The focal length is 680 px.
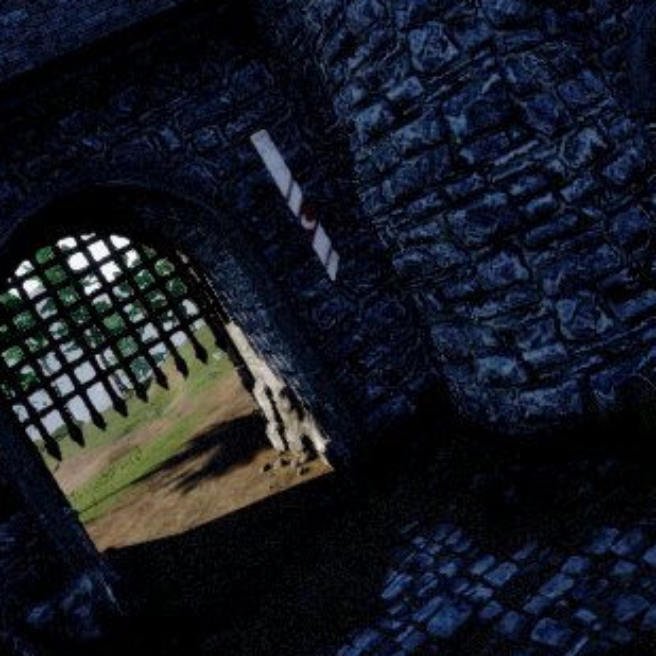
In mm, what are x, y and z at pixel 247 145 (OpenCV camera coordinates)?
(-1476, -3339, 11884)

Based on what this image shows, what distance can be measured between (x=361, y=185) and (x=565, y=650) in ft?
23.2

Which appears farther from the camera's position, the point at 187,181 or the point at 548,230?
the point at 187,181

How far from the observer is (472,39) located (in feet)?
29.6

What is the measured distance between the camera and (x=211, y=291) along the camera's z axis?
1452 cm

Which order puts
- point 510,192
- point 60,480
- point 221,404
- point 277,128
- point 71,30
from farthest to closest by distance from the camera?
point 60,480, point 221,404, point 277,128, point 71,30, point 510,192

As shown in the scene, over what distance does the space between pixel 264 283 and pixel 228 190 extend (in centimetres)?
178

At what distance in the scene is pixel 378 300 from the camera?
12985mm

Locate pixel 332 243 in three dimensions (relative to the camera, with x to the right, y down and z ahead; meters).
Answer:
(0.03, -1.63, 12.59)

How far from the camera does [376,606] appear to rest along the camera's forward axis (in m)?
8.72

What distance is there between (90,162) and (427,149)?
5436 millimetres

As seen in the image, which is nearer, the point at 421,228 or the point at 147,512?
the point at 421,228

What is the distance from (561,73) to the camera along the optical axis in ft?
31.1

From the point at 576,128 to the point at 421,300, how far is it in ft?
12.0

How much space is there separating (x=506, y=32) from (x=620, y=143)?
2.22 metres

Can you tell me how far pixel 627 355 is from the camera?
383 inches

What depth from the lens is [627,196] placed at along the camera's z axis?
31.4 feet

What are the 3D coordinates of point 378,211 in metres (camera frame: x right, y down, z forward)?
(0.78, -1.94, 11.03)

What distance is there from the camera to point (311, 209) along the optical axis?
37.3 feet

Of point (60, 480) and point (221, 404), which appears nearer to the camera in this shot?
point (221, 404)

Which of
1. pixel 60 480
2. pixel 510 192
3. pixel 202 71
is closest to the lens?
pixel 510 192

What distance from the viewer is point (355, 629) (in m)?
8.52

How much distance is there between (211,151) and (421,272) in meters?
4.17
